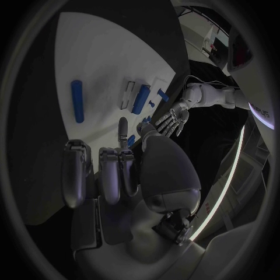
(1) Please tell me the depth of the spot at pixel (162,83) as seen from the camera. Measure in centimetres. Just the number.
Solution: 25.6
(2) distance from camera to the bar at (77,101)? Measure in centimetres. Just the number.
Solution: 7.9
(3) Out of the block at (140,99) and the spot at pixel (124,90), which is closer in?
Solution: spot at pixel (124,90)
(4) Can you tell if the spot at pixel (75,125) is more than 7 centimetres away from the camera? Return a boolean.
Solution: true
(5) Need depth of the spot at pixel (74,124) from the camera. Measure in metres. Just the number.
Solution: 0.110
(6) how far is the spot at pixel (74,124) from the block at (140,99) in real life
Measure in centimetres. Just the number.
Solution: 14.5
